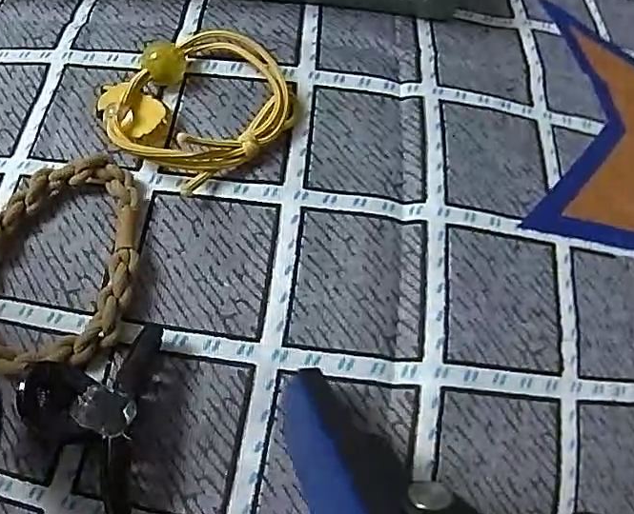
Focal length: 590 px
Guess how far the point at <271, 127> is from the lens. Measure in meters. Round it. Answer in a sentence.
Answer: In this image, the depth of the point at <271, 127> is roughly 0.16 meters.
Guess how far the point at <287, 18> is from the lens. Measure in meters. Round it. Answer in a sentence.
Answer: In this image, the depth of the point at <287, 18> is roughly 0.18 meters.
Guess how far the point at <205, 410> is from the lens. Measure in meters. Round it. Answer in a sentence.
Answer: In this image, the depth of the point at <205, 410> is roughly 0.13 meters.
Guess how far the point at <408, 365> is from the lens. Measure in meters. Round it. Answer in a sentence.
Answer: In this image, the depth of the point at <408, 365> is roughly 0.14 meters.
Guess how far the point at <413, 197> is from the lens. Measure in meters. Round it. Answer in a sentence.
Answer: In this image, the depth of the point at <413, 197> is roughly 0.16 meters.
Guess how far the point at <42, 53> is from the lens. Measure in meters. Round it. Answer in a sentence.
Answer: In this image, the depth of the point at <42, 53> is roughly 0.17 meters.
